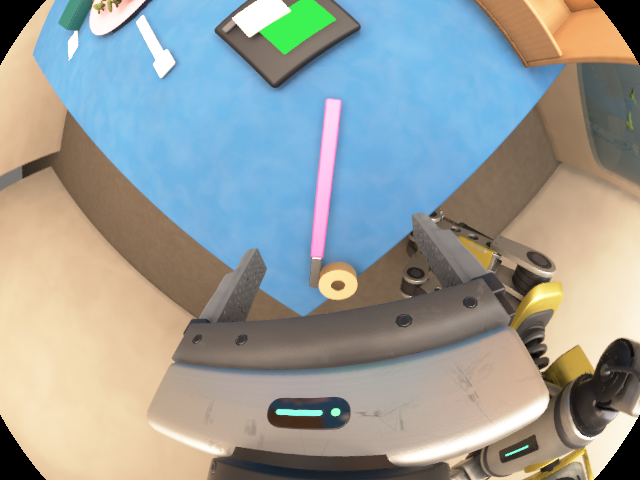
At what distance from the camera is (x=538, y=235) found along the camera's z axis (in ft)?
2.750

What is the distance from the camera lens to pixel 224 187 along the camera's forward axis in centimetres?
33.6

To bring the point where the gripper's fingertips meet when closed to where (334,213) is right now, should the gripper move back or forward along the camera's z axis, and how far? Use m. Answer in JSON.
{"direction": "forward", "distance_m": 0.197}

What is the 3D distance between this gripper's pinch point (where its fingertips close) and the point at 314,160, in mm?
199

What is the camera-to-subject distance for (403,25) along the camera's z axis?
195mm

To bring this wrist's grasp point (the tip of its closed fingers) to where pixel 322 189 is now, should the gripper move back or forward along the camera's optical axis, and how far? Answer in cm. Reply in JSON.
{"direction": "forward", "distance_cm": 17.1}

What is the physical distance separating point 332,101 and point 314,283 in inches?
12.14

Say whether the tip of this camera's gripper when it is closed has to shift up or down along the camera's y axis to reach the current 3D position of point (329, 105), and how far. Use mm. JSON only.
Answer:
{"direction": "up", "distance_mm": 188}

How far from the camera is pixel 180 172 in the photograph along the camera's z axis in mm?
324

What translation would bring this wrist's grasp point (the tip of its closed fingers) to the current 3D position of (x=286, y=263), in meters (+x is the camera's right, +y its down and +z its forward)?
(-0.072, 0.041, 0.249)

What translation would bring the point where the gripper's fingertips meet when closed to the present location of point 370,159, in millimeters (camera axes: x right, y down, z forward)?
(64, -122, 152)

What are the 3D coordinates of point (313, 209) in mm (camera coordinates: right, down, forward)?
(-10, -49, 348)

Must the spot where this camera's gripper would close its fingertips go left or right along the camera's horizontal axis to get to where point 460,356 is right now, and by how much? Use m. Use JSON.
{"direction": "right", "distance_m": 0.022}

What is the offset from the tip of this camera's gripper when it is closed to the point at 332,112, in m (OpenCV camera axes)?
(0.007, -0.179, 0.116)

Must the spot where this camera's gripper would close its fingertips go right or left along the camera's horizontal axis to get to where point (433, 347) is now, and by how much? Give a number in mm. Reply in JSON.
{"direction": "right", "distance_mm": 18}

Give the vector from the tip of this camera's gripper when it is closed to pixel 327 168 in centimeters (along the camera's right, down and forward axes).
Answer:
(0.1, -10.6, 15.5)

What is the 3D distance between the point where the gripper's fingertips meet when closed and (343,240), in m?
0.221

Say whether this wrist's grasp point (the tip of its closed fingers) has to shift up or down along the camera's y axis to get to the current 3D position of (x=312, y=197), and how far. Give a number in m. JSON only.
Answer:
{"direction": "up", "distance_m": 0.069}
